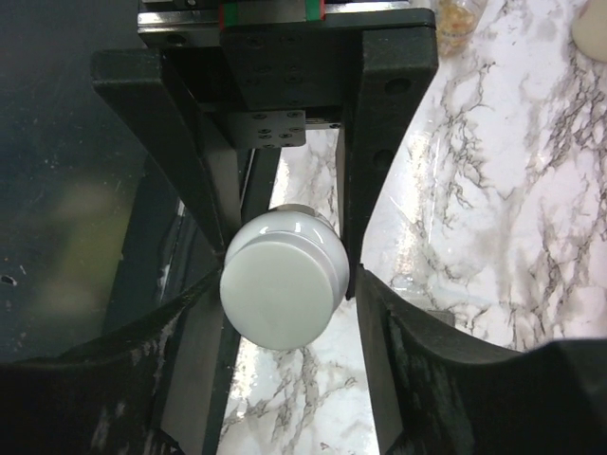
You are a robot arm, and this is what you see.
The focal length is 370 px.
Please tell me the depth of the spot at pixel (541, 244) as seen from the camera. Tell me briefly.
Somewhere near 38 cm.
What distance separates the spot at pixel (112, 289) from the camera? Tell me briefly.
That's 42 cm.
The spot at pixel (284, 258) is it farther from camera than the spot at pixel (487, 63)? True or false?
false
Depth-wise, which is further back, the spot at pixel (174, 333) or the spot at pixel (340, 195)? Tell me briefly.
I'd go with the spot at pixel (340, 195).
